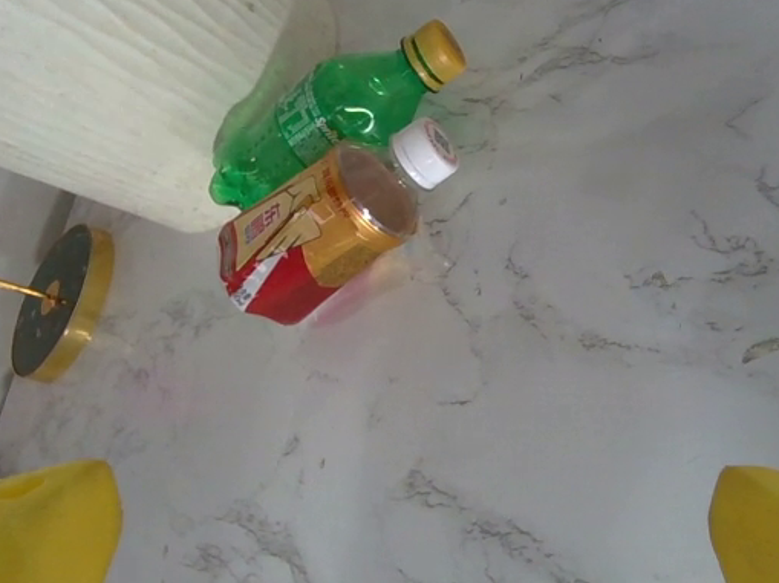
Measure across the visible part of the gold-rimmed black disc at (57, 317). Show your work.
Physical span: about 14.3 cm
Endpoints: (36, 378), (90, 228)
Span in pixels = sqrt((90 - 36)^2 + (378 - 228)^2) = 159 px
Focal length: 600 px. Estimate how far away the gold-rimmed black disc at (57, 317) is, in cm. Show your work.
Distance from the camera = focal length * physical span / span in pixels = 600 * 14.3 / 159 = 54.0 cm
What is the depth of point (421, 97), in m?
0.313
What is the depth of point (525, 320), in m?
0.250
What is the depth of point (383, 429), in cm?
27.8
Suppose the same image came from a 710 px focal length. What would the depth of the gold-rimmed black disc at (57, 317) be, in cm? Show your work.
Distance from the camera = focal length * physical span / span in pixels = 710 * 14.3 / 159 = 63.9 cm
